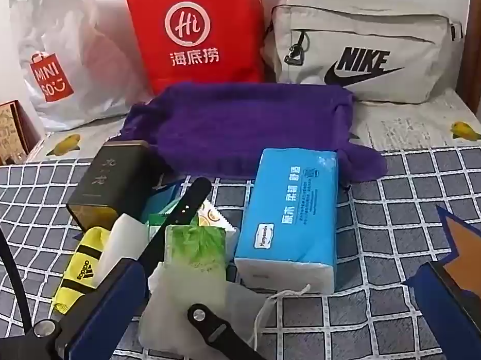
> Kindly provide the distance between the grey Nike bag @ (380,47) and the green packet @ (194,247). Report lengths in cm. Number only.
44.9
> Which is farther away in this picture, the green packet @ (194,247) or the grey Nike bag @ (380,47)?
grey Nike bag
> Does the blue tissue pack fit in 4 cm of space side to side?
Nope.
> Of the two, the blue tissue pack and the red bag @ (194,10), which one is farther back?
red bag
